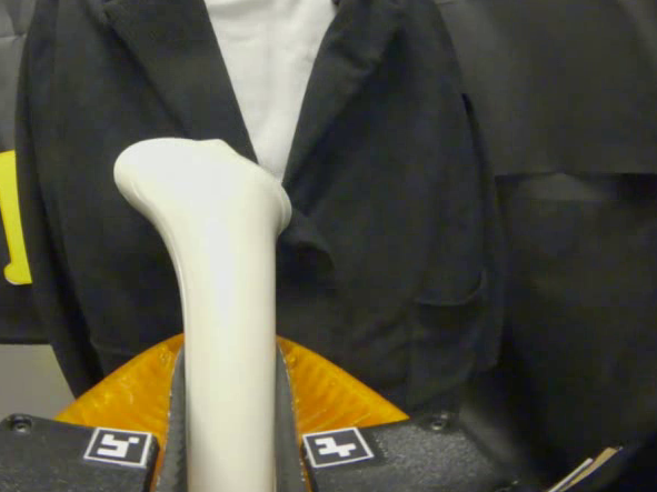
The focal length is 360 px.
Point (91, 220) has a depth from the camera of 196 millimeters.
For point (310, 253) versus point (436, 263), closer to the camera is point (310, 253).
In the real scene, point (49, 260) and point (436, 263) are separated by 310 millimeters, point to point.
Relative to the camera, point (276, 174) sits at a depth of 237 millimeters.
Along the camera's viewing axis, point (118, 208) is 199 millimeters out.
Between point (276, 174) and point (91, 220), the distance is 131 millimeters.
In camera coordinates, point (35, 41) has a depth of 161 millimeters.
From the viewpoint of this photo, point (49, 260) is 205 millimeters away.
